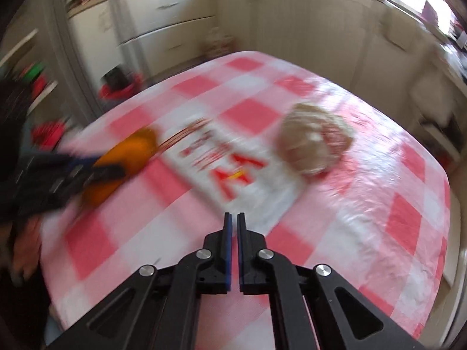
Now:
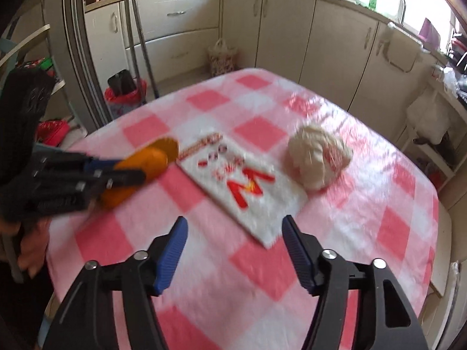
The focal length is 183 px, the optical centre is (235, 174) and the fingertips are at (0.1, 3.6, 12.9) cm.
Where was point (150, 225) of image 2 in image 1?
[133, 221]
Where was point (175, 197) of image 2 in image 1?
[158, 190]
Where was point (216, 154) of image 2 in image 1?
[201, 142]
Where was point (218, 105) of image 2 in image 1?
[207, 90]
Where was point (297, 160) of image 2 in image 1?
[291, 142]
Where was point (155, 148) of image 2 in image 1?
[135, 140]
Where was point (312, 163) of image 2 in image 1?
[308, 145]
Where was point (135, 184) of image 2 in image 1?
[116, 178]
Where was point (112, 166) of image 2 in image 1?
[92, 163]
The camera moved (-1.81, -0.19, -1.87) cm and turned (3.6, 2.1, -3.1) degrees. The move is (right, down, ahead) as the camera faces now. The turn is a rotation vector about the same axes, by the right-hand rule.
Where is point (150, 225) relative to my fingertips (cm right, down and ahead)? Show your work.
In image 1: (133, 221)
Lens distortion: too large to triangulate
Depth ~ 14.4 cm
Right of the camera ~ -7.5 cm
Down from the camera ~ 4.5 cm
From the fingertips = (right, down, depth) - fingertips = (-7.5, 4.5, 14.4) - (0.1, 3.6, 12.9) = (-7.6, 0.9, 1.5) cm
Between the fingers? no
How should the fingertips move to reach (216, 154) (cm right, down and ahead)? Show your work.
In image 1: (201, 142)
Lens distortion: small
With the camera's turn undone = (201, 142) rotated by (-3.6, -2.1, 3.1) degrees = (196, 152)
Disparity in x = 196 - 216 = -20 px
Pixels from centre = 196 - 235 = -39 px
Depth = (focal length * move right - pixels from centre * move ahead) / disparity = (183 * (-1.81) - (-39) * (-1.87)) / (-20) = (-331.23 - 72.93) / (-20) = -404.16 / (-20) = 20.2 cm
Right of the camera = (x - centre x) * depth / focal length = (216 - 235) * 20.2 / 183 = -2.1 cm
Down from the camera = (y - centre y) * depth / focal length = (154 - 174) * 20.2 / 183 = -2.2 cm
From the fingertips = (right, down, depth) - fingertips = (-2.1, -2.2, 20.2) - (0.1, 3.6, 12.9) = (-2.2, -5.8, 7.3) cm
Between the fingers? no
